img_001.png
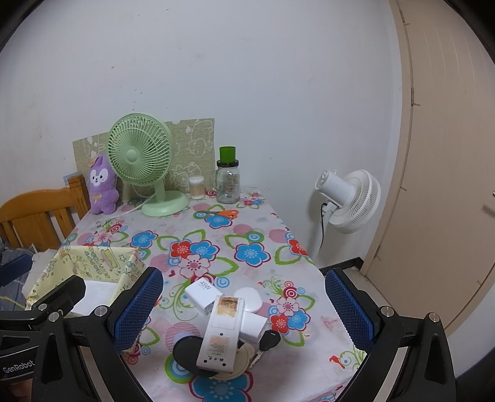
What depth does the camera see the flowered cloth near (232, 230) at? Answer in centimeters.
50.7
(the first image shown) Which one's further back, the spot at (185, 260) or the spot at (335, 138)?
spot at (335, 138)
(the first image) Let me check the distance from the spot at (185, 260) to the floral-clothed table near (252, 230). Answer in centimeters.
19.2
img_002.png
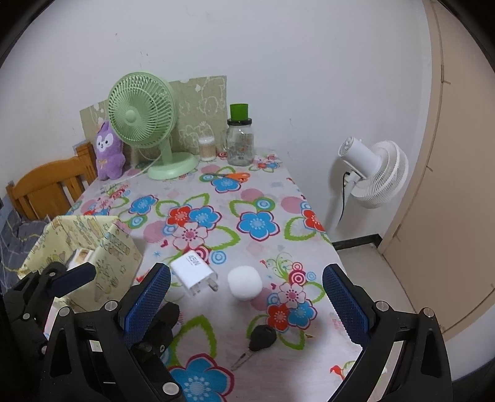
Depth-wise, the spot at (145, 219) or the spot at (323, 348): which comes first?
spot at (323, 348)
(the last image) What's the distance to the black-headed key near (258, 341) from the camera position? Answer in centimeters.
18.9
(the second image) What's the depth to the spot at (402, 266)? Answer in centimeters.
90.3
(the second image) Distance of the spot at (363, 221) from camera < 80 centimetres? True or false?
False.
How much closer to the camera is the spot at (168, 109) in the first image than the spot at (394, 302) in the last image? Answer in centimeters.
21.9
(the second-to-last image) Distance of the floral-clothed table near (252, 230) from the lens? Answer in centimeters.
51.0
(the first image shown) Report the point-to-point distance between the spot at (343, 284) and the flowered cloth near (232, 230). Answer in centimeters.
43.4
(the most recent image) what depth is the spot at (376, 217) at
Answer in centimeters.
103.4
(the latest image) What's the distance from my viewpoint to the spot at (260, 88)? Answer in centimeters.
54.6
